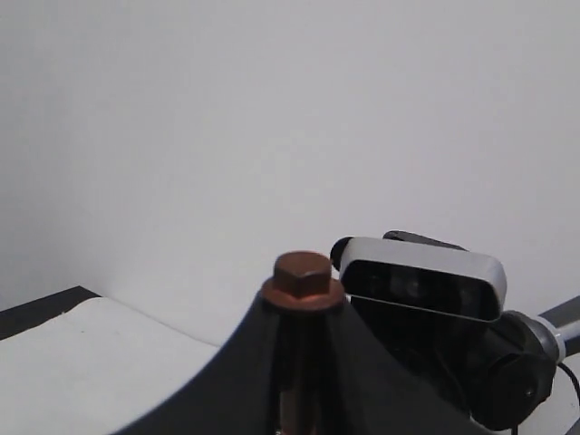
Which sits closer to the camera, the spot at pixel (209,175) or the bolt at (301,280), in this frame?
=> Of the spot at pixel (209,175) and the bolt at (301,280), the shallower in depth is the bolt at (301,280).
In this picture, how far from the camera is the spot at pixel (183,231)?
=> The image puts the spot at pixel (183,231) at a depth of 75.4 centimeters.
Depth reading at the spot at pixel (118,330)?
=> Relative to the camera, the spot at pixel (118,330) sits at a depth of 76.3 centimeters.
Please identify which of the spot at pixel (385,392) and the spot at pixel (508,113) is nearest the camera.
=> Weighing the spot at pixel (385,392) against the spot at pixel (508,113) for camera distance, the nearer is the spot at pixel (385,392).
